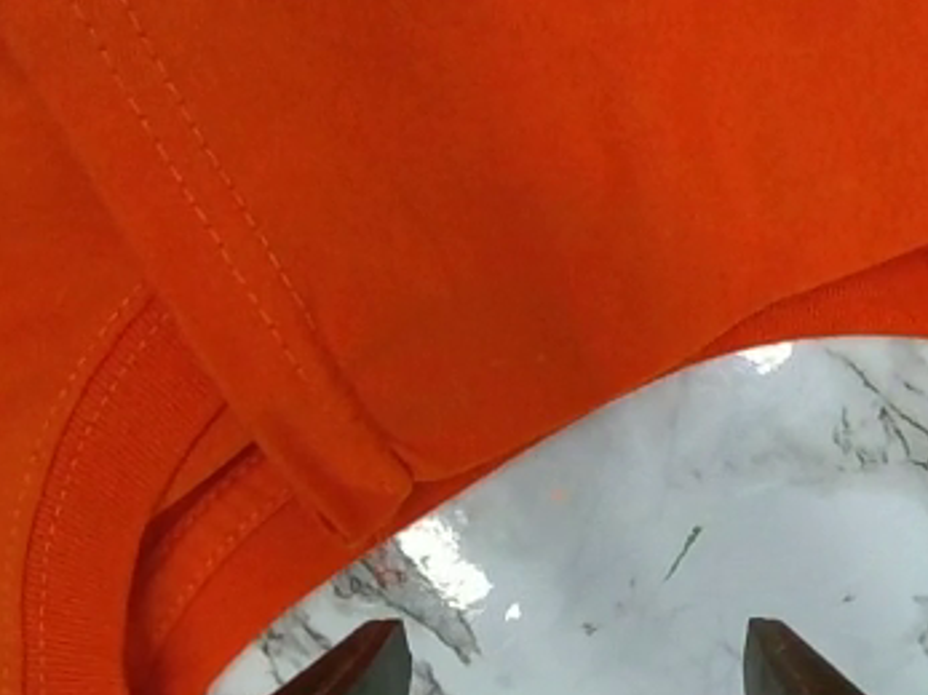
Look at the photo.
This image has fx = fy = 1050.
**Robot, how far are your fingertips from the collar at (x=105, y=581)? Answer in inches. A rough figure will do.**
4 in.

